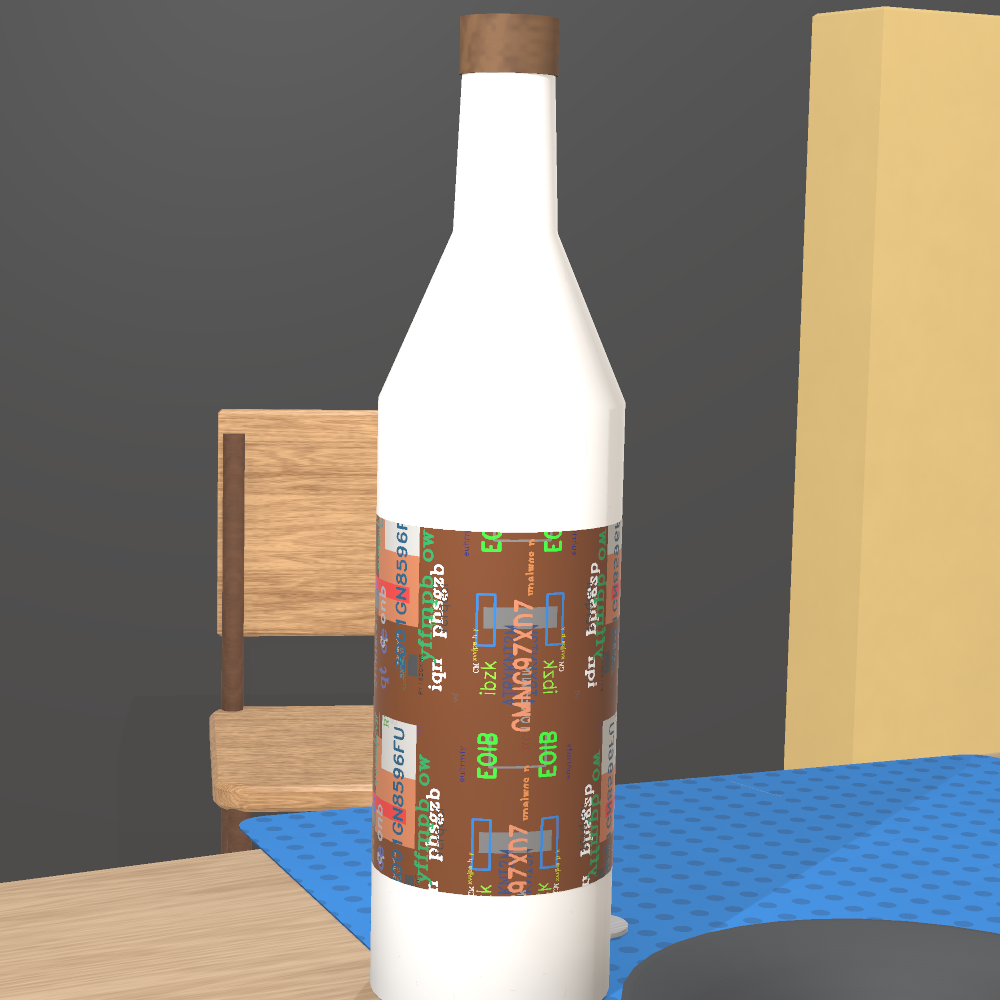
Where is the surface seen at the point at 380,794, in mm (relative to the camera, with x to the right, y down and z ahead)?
(-37, 91, 685)

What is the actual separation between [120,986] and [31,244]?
2.352 metres

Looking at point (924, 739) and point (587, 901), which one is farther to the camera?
point (924, 739)

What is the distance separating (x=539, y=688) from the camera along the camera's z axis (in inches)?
25.99

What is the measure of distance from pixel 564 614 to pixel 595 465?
0.148 feet

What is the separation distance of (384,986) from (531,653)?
11.8 cm

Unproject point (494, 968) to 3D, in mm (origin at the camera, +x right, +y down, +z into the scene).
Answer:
(-2, 141, 669)

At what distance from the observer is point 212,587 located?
9.964 feet

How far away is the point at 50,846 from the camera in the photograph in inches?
120.14

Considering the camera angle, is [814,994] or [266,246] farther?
[266,246]

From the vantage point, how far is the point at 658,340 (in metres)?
3.080

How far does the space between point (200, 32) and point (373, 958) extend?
2.396 m

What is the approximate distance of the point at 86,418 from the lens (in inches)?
117.48

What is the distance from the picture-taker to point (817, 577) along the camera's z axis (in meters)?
2.917

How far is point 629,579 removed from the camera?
10.231 feet

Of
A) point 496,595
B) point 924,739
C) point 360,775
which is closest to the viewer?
point 496,595

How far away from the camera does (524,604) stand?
2.151 feet
